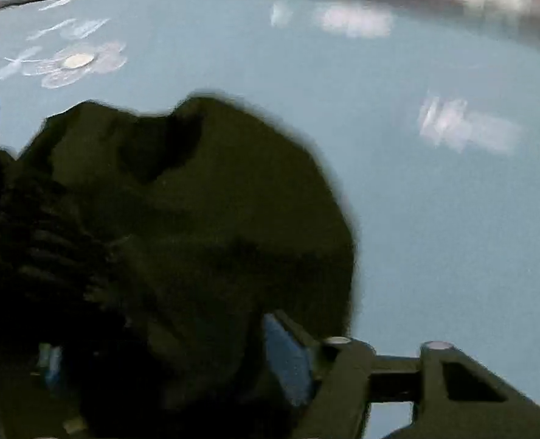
### How far away from the viewer does the point at (x=232, y=85) sit in cm?
roughly 50 centimeters

### Identify the one closer to the camera: the point at (x=417, y=131) or the point at (x=168, y=35).
the point at (x=417, y=131)

### Compare the point at (x=357, y=61) with the point at (x=457, y=114): which one is closer to the camera?
the point at (x=457, y=114)

### What's the z-distance of the point at (x=533, y=257) from the camera in cm?
roughly 30 centimeters

### What depth would a depth sensor at the camera report for the point at (x=470, y=224) in cm?
roughly 32 centimeters

### What distance separates the point at (x=417, y=131) from the point at (x=533, y=257) in cm?
roughly 17 centimeters

